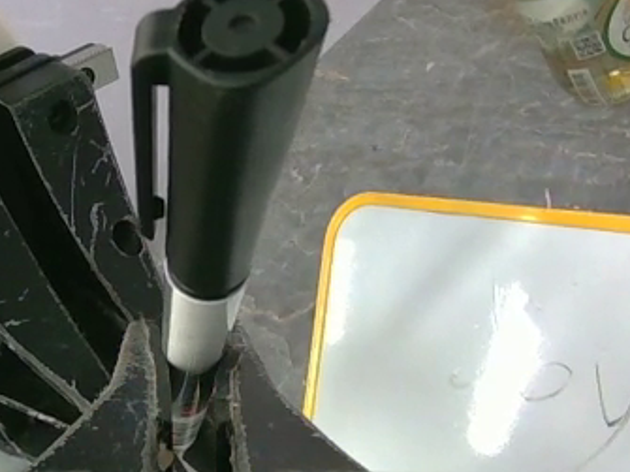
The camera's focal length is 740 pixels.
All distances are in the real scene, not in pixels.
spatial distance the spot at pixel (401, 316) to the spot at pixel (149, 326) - 17 cm.
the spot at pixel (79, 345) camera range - 17 cm.
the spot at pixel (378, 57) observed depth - 72 cm.
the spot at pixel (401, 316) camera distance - 30 cm.
